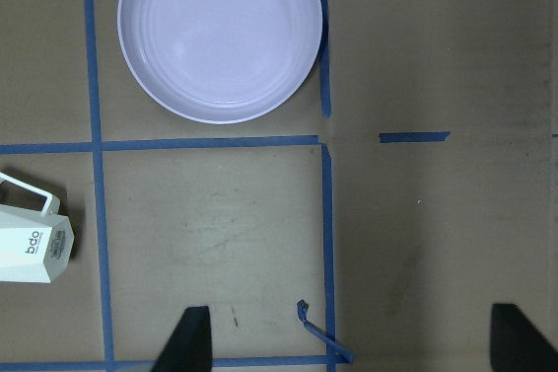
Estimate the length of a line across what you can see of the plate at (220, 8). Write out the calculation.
True size: about 20.0 cm
Opposite edges: (117, 19), (321, 19)
Size in pixels = 321 - 117 = 204 px
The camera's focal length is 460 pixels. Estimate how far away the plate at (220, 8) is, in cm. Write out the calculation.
Depth = focal length * true size / size in pixels = 460 * 20.0 / 204 = 45.1 cm
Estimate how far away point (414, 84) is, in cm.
47.7
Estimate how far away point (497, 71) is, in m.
0.476
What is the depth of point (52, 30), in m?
0.470
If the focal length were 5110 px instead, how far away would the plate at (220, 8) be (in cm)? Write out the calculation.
Depth = focal length * true size / size in pixels = 5110 * 20.0 / 204 = 501.0 cm
